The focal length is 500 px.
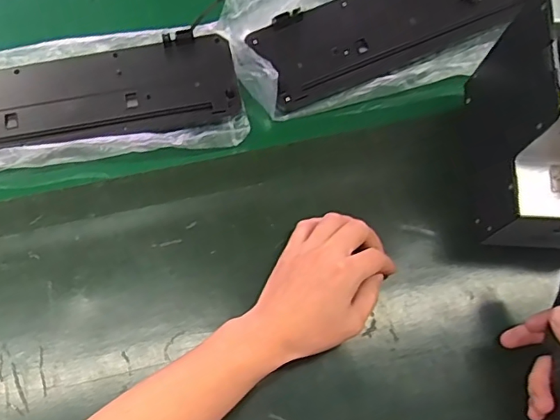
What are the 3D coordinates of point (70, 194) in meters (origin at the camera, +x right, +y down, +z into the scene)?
(-0.219, -0.016, 0.497)

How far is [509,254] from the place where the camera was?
536 millimetres

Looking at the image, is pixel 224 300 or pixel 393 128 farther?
pixel 393 128

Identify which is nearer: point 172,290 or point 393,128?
point 172,290

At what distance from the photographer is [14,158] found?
0.486 meters

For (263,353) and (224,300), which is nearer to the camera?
(263,353)

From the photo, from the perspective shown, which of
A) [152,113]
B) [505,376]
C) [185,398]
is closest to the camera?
[185,398]

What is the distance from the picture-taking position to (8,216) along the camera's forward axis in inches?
19.00

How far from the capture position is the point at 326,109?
1.918 feet

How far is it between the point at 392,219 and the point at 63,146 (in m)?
0.346

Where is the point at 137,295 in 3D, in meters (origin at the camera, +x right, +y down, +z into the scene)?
(-0.142, 0.085, 0.471)

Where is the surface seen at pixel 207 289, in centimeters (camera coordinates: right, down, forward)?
(-7.5, 8.1, 48.4)

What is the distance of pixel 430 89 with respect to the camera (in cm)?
60.5

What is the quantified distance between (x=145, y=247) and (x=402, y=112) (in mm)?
324

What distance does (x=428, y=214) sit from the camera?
0.579m

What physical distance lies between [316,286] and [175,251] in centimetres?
15.6

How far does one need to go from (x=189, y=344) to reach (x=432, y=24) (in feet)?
1.425

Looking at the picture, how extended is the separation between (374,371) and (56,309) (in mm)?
313

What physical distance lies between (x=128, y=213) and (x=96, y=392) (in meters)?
0.181

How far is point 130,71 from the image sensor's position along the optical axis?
55.6 cm

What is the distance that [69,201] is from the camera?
0.495m

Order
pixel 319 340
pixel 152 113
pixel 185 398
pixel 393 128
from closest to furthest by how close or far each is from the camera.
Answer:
1. pixel 185 398
2. pixel 319 340
3. pixel 152 113
4. pixel 393 128

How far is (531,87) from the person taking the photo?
47.3cm
